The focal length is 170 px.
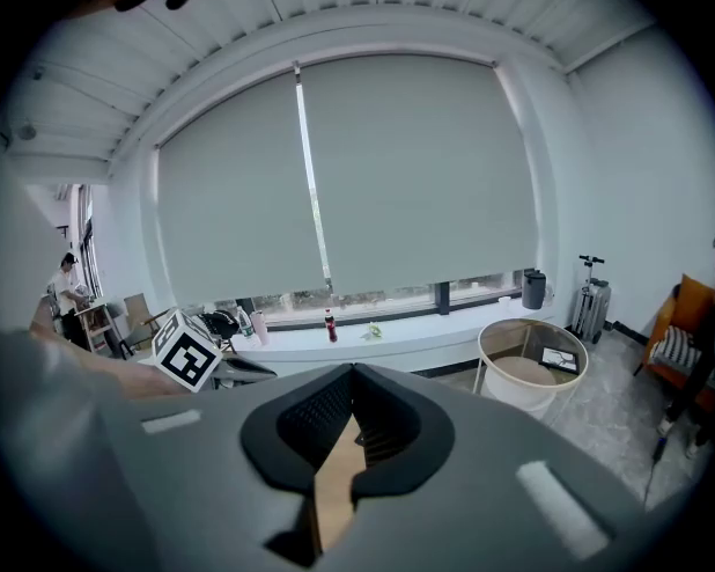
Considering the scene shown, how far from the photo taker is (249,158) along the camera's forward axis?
0.917 m

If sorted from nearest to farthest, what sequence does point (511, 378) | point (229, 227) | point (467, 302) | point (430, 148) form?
point (511, 378), point (430, 148), point (229, 227), point (467, 302)

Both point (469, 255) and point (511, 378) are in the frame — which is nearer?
point (511, 378)

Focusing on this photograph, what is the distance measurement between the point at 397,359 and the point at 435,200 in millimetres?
1034

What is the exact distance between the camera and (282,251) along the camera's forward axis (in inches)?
42.69

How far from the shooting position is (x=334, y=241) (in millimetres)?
1058

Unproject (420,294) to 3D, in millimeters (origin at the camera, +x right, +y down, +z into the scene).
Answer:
(493, 68, 1319)

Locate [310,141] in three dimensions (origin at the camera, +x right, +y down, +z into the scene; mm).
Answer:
(-296, -902, 890)

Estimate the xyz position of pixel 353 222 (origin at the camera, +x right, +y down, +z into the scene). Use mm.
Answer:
(-25, -383, 1022)

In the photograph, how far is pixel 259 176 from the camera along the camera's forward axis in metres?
0.954

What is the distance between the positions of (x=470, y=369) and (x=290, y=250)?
4.971 feet

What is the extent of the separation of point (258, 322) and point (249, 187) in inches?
36.67

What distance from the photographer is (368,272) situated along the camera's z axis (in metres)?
1.101

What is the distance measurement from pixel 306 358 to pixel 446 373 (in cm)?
98.8

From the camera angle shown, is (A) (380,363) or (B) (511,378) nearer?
(B) (511,378)

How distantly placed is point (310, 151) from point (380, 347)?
130.6 centimetres

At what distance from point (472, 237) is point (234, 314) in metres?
1.883

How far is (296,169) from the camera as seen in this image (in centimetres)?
94.1

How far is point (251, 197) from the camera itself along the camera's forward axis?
3.256 feet

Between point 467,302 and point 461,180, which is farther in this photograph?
point 467,302

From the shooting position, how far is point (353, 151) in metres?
0.903

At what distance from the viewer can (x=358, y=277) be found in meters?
1.112

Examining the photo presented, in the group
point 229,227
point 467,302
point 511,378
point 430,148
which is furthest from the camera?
point 467,302
